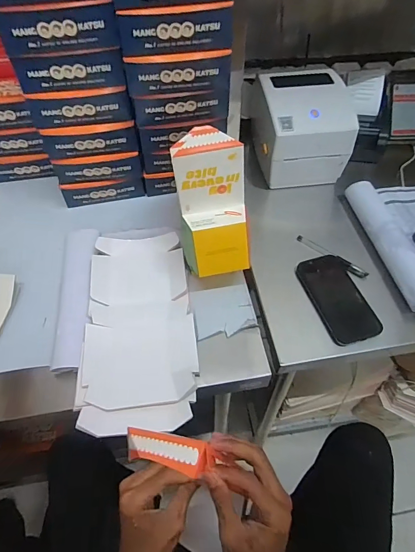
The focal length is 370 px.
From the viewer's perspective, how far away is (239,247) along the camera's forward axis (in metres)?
0.615

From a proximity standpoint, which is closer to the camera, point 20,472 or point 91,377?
point 91,377

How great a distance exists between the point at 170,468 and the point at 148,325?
0.293 meters

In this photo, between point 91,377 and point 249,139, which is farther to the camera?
point 249,139

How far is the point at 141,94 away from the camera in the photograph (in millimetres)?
630

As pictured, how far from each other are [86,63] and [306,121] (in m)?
0.413

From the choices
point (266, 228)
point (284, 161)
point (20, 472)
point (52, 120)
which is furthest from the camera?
point (20, 472)

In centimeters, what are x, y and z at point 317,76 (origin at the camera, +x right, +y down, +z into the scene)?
(23.3, -42.4, 77.4)

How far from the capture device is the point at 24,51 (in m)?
0.564

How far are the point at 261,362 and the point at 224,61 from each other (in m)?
0.504

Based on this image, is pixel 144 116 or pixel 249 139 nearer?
pixel 144 116

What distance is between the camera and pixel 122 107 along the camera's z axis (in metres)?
0.660

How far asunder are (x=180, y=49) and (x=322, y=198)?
449mm

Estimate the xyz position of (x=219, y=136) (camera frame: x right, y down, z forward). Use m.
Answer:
(0.018, -0.210, 0.548)

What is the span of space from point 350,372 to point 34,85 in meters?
0.885

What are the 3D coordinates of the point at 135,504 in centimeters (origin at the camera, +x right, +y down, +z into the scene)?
(-6.9, 22.0, 35.1)

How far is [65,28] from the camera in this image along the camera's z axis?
21.54 inches

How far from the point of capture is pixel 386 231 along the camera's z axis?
27.38 inches

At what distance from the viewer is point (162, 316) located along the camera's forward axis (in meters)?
0.641

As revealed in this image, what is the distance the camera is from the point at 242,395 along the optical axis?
1294mm

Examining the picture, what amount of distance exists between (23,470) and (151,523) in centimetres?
98.6

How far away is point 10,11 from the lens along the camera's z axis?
518 millimetres

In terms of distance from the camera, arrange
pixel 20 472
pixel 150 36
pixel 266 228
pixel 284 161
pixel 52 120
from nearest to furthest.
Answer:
pixel 150 36, pixel 52 120, pixel 284 161, pixel 266 228, pixel 20 472
